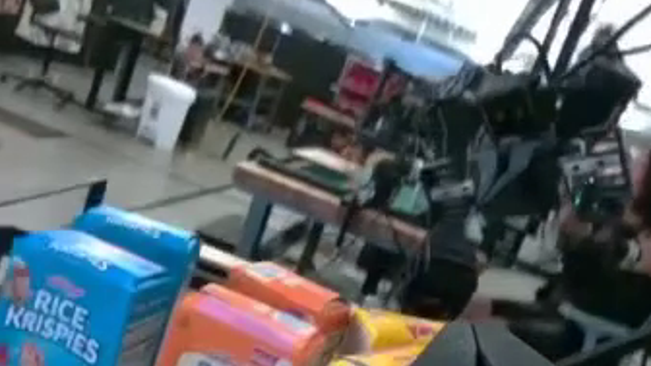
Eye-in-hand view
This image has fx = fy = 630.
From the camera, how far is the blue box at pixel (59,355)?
0.341 m
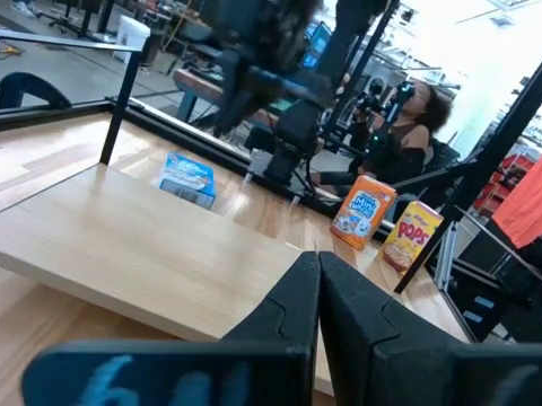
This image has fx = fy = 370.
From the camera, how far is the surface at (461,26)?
4.207 m
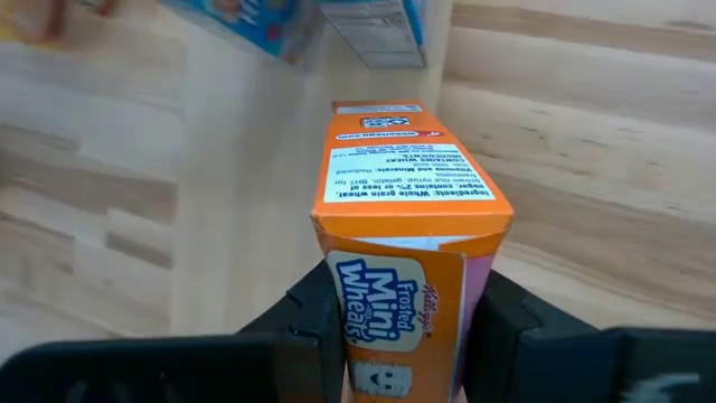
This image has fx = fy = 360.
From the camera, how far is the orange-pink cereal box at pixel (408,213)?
0.064 m
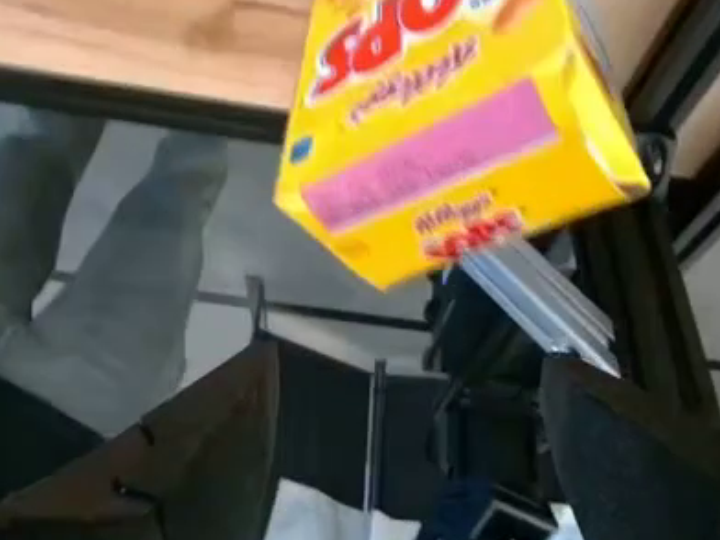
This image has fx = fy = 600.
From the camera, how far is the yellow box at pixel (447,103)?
0.119 m
